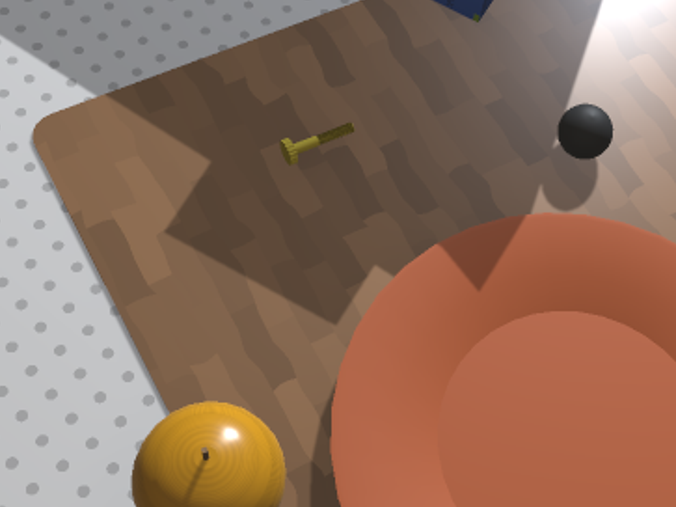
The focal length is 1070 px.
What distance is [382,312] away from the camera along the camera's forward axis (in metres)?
0.528

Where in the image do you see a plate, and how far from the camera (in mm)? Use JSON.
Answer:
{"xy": [580, 455], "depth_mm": 511}

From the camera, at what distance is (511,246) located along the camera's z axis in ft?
1.809

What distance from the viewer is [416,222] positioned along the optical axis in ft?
1.873

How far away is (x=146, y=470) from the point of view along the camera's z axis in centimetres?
45.1

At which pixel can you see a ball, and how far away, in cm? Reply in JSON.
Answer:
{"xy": [585, 131], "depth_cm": 57.1}

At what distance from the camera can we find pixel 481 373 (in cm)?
52.8

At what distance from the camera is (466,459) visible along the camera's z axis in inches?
19.97
